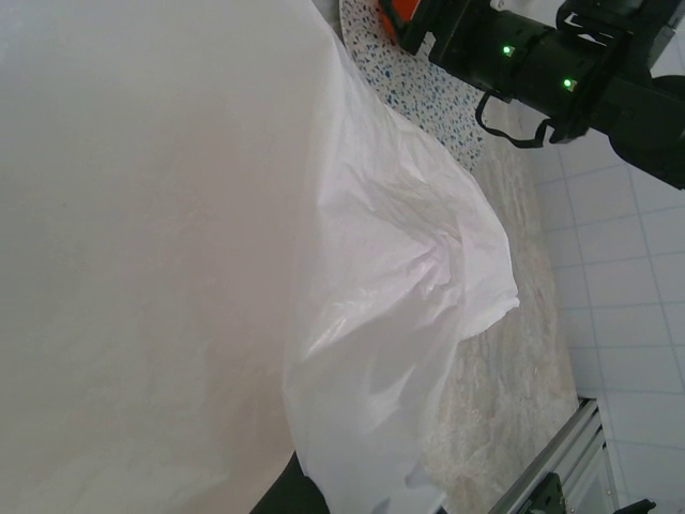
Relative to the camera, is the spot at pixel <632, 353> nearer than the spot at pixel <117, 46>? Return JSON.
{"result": false}
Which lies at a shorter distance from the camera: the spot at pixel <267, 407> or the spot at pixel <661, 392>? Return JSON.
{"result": "spot at pixel <267, 407>"}
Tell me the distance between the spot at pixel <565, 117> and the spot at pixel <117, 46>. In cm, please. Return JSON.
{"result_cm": 29.9}
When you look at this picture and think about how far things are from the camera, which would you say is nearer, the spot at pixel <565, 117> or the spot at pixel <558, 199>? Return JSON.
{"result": "spot at pixel <565, 117>"}
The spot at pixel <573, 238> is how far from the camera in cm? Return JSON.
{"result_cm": 67.5}
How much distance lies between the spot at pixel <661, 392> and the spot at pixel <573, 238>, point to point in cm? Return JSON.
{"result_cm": 26.0}
